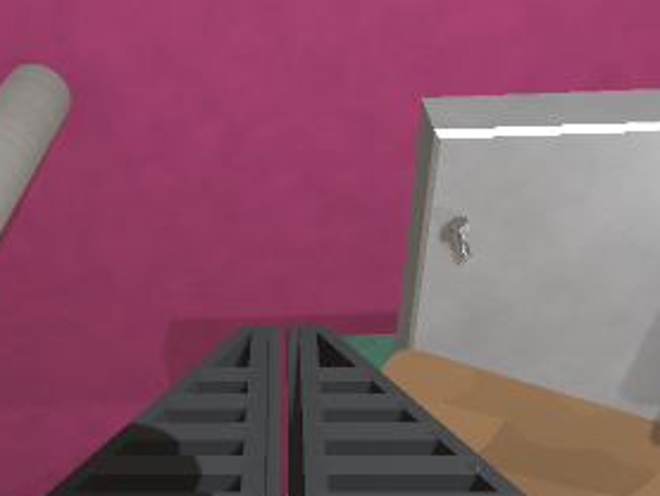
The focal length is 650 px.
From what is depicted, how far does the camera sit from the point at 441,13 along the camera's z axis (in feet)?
2.944

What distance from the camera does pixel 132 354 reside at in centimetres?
124.0

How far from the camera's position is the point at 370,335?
124.7 cm

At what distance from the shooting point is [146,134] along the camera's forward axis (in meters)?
0.967
